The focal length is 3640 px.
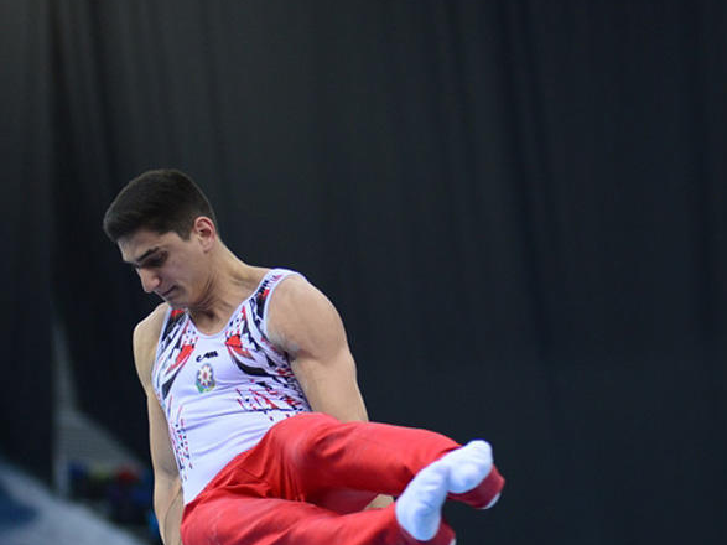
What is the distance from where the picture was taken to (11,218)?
2794 cm

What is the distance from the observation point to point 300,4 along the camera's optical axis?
23304 millimetres

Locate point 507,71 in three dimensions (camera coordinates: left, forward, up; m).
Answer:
(-0.86, 21.84, 1.21)

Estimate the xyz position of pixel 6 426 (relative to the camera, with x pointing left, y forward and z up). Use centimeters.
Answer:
(292, 2977, -126)

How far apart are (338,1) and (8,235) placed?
5.76 m

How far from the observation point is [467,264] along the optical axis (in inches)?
879

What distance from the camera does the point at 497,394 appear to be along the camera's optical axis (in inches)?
871

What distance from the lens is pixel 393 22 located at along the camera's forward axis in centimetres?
2258

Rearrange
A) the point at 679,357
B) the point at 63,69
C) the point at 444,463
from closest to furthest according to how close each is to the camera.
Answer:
the point at 444,463, the point at 679,357, the point at 63,69

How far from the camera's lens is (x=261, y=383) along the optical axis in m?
7.36

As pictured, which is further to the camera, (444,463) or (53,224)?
(53,224)

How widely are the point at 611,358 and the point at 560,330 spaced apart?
0.47m

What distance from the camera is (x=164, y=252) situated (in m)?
7.20

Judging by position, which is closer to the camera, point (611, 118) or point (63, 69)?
point (611, 118)

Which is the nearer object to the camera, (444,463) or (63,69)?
(444,463)

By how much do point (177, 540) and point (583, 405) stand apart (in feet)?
45.7

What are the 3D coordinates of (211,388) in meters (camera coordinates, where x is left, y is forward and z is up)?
(0.31, 7.41, -0.24)

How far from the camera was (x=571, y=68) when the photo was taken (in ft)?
70.8

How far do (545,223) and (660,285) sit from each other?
0.97 metres

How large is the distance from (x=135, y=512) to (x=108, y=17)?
6.19 metres

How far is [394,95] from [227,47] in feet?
5.56

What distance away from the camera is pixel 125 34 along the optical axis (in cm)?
2468

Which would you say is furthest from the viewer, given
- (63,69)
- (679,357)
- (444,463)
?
(63,69)
